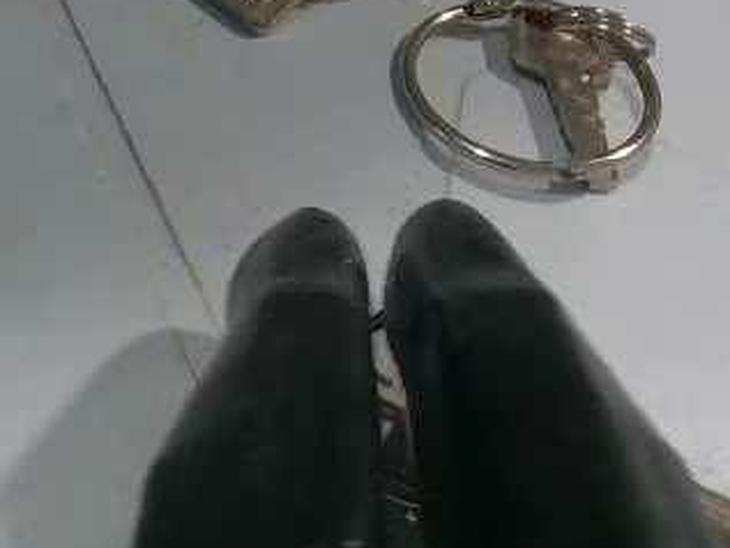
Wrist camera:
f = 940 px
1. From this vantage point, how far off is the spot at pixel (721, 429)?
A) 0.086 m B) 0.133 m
B
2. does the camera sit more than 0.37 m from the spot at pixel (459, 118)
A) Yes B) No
B
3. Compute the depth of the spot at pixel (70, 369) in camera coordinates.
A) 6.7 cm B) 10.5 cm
B
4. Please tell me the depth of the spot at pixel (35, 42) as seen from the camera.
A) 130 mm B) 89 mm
A
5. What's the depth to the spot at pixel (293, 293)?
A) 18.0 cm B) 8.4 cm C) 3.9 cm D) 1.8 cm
B
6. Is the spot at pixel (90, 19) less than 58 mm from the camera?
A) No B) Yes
A
